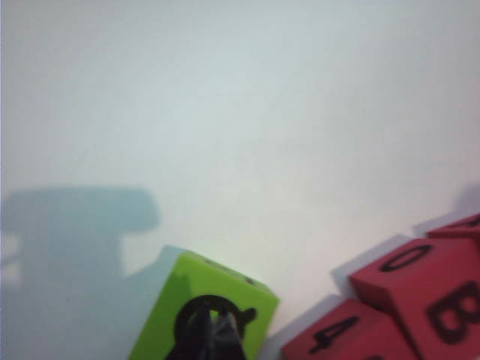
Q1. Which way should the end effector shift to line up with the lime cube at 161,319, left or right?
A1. left

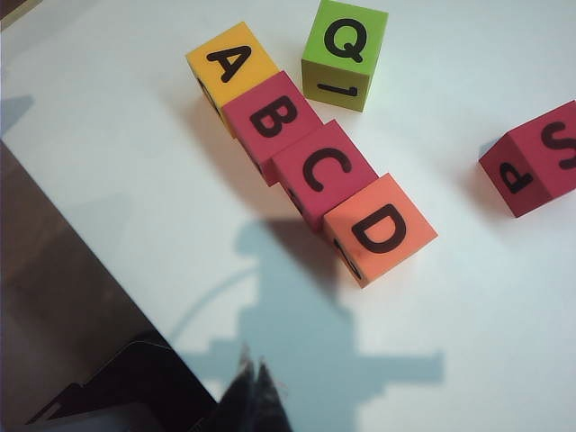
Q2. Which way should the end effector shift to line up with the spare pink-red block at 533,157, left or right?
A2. right

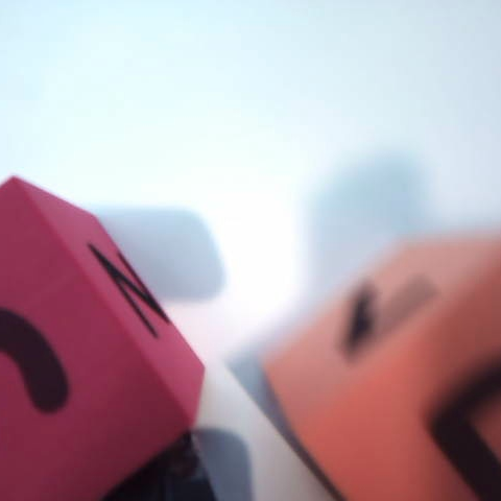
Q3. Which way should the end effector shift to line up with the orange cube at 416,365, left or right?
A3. right

